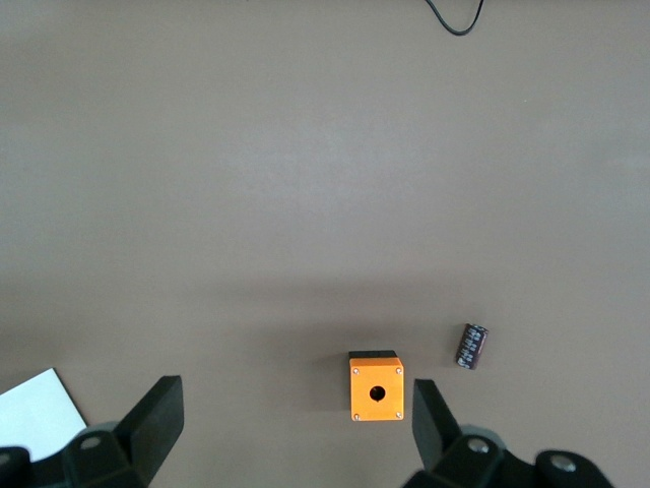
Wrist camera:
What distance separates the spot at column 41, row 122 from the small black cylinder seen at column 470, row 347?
approx. 27.8 inches
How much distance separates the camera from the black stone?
No black stone in view, so I can't say.
